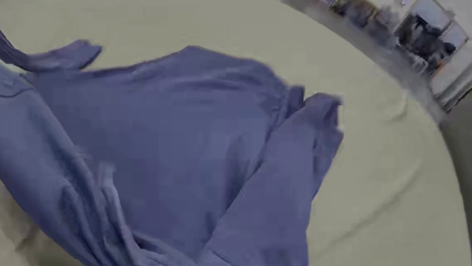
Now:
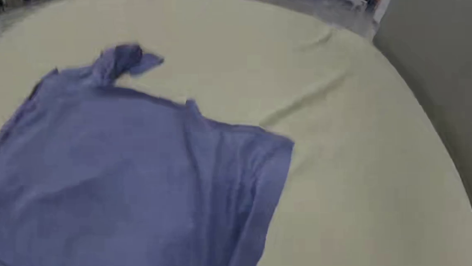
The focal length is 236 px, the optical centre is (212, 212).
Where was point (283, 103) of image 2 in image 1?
[362, 206]
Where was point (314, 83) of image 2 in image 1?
[392, 179]
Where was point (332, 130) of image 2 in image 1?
[397, 258]
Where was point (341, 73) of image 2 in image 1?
[415, 167]
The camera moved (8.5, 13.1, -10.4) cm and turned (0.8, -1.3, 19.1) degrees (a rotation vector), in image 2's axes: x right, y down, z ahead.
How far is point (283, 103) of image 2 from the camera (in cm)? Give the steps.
Same point in image 1: (362, 206)
Lens distortion: too large to triangulate
Depth ≈ 41.9 cm
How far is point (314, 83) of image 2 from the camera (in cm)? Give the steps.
Same point in image 1: (392, 179)
Lens distortion: too large to triangulate
Depth ≈ 47.7 cm
